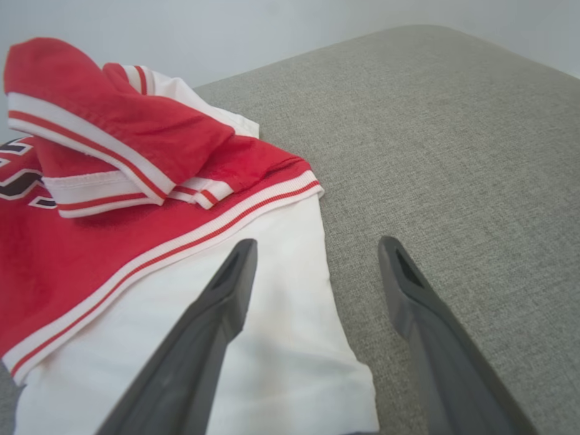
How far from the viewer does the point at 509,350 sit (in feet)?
0.339

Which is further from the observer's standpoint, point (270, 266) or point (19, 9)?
point (19, 9)

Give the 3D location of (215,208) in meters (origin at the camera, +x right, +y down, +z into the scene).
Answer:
(-0.039, -0.005, 0.170)

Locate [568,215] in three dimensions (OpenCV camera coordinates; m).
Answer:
(0.129, -0.001, 0.127)

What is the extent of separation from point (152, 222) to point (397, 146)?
145mm

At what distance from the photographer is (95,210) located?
16.5cm

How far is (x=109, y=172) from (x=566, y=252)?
214 millimetres

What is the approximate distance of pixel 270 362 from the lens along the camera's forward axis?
0.389 ft

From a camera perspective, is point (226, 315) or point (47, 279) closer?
point (226, 315)

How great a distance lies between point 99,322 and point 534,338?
179mm

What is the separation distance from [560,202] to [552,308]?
0.057 metres

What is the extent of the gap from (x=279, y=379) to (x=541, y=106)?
0.735ft

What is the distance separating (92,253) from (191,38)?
1.377 ft

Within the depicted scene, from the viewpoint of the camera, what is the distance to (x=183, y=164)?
0.532 ft

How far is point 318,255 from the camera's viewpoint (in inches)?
5.69

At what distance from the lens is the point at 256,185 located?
0.580ft

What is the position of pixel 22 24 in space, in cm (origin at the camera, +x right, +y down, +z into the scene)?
(-35.6, -25.7, 42.6)

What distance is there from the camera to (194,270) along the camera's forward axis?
153 millimetres

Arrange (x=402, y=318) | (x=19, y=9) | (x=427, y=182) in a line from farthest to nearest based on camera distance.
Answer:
(x=19, y=9)
(x=427, y=182)
(x=402, y=318)

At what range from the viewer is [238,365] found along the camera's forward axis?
120mm

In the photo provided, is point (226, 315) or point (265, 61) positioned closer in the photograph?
point (226, 315)

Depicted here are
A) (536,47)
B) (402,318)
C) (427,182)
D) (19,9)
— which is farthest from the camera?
(536,47)

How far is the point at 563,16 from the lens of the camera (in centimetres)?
51.4
